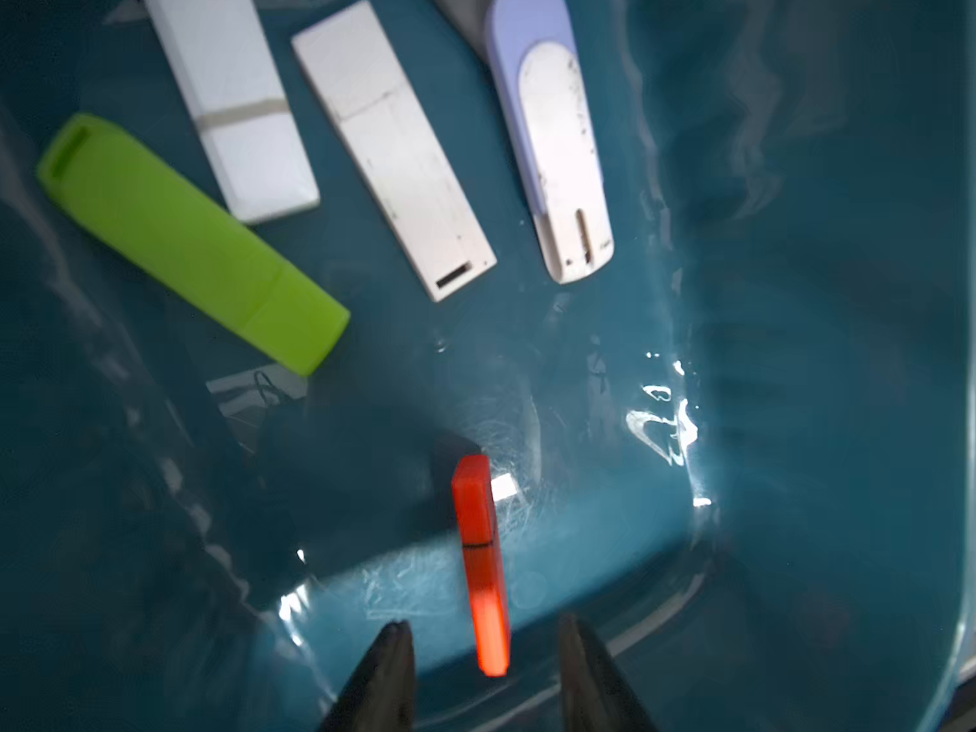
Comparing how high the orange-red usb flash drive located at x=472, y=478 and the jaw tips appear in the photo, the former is higher.
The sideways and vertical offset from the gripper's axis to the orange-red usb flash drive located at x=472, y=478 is 0.2 in to the left and 0.9 in up.
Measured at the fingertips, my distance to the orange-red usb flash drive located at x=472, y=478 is 1.3 in.
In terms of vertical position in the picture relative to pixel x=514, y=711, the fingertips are further up.
